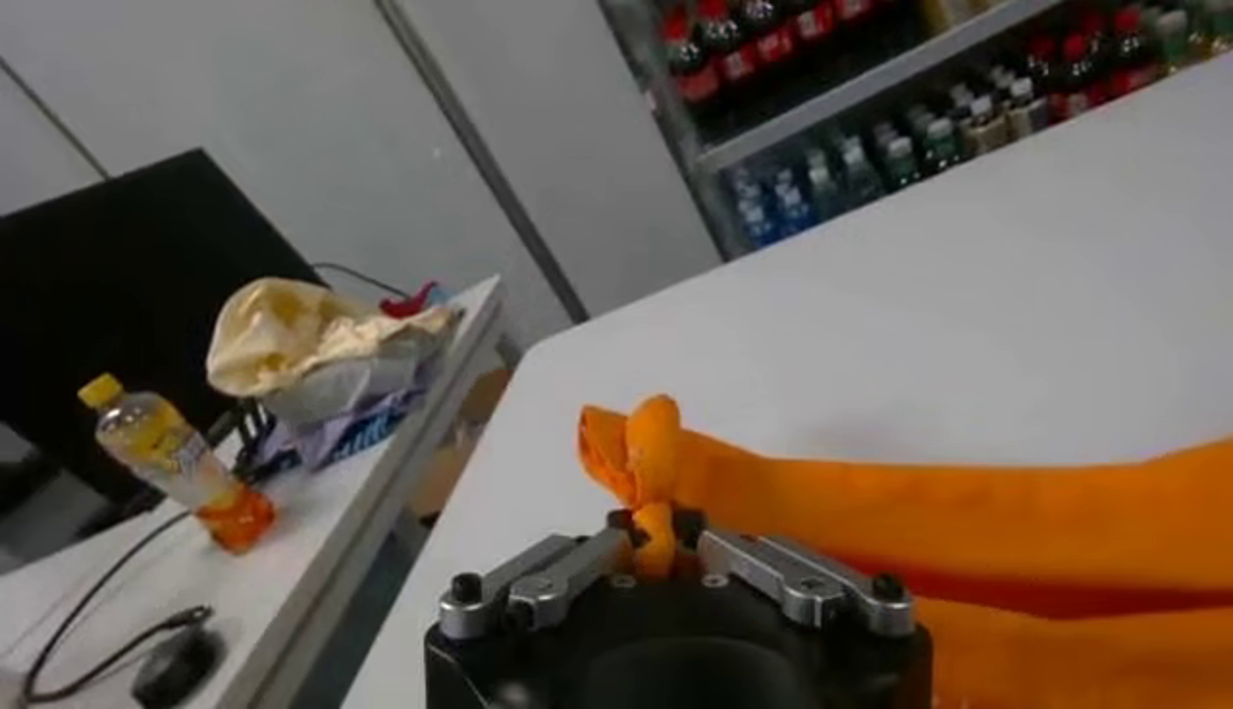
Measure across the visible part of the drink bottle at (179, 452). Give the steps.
Physical span ~ 7.0 cm
Edges: (152, 485), (198, 431)
Apparent span = sqrt((198 - 152)**2 + (485 - 431)**2) = 71 px
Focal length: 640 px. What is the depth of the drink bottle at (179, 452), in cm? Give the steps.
Depth = focal length * physical span / apparent span = 640 * 7.0 / 71 = 63.1 cm
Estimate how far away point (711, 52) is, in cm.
116.4
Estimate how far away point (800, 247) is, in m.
0.576
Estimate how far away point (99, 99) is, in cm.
197.8
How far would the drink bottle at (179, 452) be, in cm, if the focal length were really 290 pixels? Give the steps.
Depth = focal length * physical span / apparent span = 290 * 7.0 / 71 = 28.6 cm
